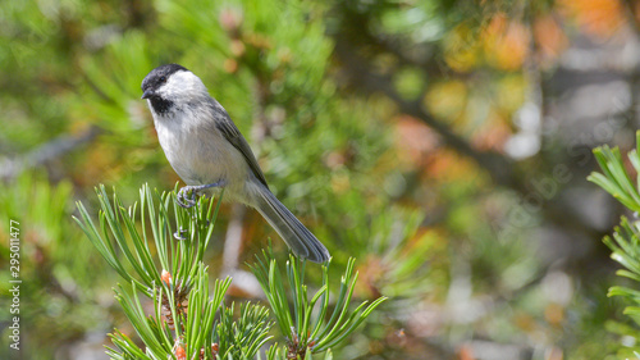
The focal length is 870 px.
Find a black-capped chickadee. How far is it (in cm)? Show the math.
Position in the image: (216, 154)
Edge pixels: (147, 74), (316, 261)
Size in pixels = √((316 - 147)² + (261 - 74)²) = 252 px
Physical size ≈ 12.0 cm
Distance = focal length · physical size / size in pixels = 870 · 12.0 / 252 = 41.4 cm
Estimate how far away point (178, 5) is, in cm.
37.8
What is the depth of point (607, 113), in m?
0.49
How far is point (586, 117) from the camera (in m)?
0.50
